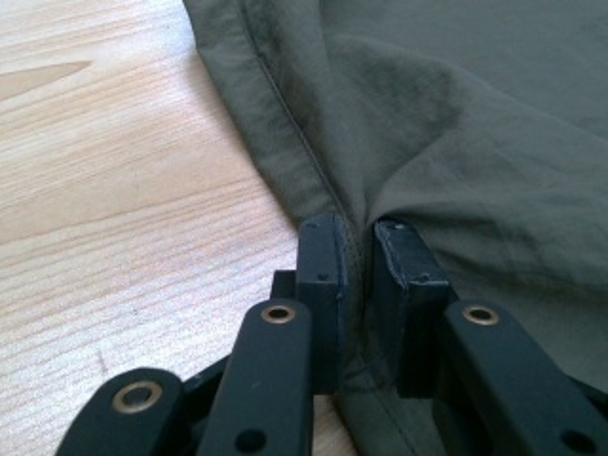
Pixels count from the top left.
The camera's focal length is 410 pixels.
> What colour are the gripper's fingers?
The gripper's fingers are black.
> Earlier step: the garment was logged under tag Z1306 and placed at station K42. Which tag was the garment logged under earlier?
The garment was logged under tag Z1306.
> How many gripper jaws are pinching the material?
Two jaws are pinching the material.
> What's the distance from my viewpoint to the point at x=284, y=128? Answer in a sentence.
I'd estimate 11.2 centimetres.
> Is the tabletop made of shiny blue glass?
No, it has a light wood-grain surface.
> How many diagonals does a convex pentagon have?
Five diagonals
